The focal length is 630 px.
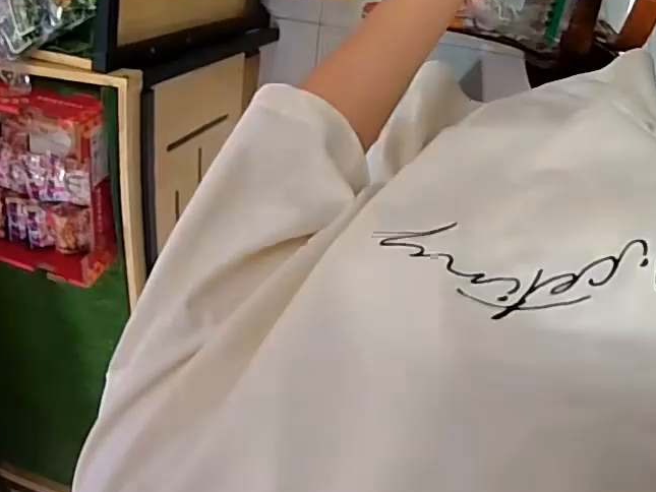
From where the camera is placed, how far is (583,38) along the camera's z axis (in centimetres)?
94.2

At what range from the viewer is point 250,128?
384mm

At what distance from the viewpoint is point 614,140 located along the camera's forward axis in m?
0.33

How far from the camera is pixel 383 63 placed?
439 mm

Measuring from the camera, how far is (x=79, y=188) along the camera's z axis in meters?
1.04

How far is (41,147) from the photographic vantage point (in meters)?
1.05

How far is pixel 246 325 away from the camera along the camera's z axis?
275 millimetres

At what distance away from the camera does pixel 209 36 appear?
4.068 feet

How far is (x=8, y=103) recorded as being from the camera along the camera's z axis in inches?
35.37
